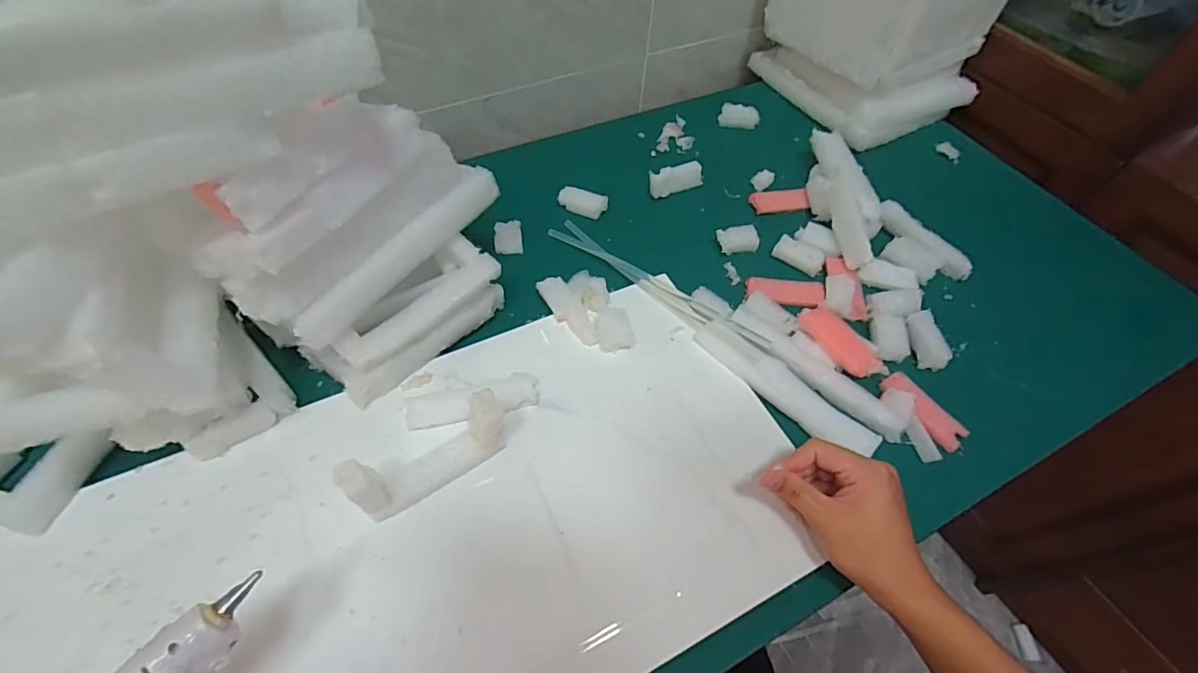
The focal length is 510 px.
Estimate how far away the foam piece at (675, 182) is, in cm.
62.1
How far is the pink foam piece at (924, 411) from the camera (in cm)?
46.7
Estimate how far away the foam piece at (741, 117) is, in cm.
71.0
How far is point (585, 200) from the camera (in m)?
0.594
